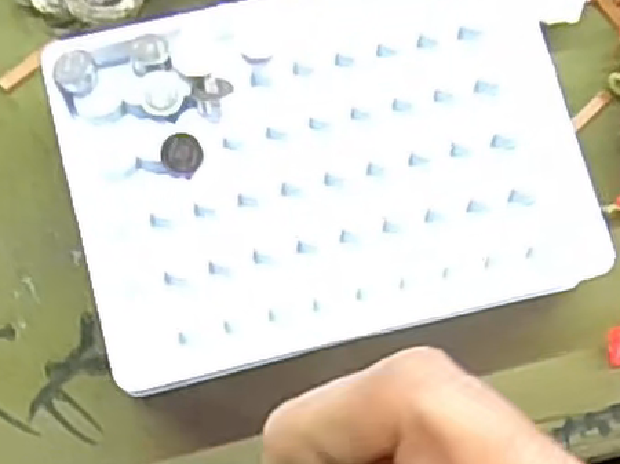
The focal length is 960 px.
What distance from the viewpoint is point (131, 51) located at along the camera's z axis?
258mm

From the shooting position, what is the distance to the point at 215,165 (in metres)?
0.256

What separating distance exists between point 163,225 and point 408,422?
10.6 cm

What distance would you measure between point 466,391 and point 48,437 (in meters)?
0.134

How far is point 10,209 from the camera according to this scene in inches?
10.79

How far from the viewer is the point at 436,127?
0.859 feet

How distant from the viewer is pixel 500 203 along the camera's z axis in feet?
0.839

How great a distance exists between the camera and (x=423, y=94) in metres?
0.265

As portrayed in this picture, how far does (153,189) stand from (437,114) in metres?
0.078

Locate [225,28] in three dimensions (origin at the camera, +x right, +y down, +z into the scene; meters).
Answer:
(-0.022, -0.053, 0.263)

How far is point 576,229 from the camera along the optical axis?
25.1 centimetres

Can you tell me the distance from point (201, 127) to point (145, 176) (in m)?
0.020

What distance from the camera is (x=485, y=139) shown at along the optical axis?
26.1cm

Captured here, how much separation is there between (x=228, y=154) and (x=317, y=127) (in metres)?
0.025

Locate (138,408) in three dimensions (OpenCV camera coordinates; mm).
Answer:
(-47, 48, 259)

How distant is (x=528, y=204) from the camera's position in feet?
0.838

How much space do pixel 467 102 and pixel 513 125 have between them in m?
0.014

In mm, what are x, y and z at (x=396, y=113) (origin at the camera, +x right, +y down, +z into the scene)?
(23, -31, 262)
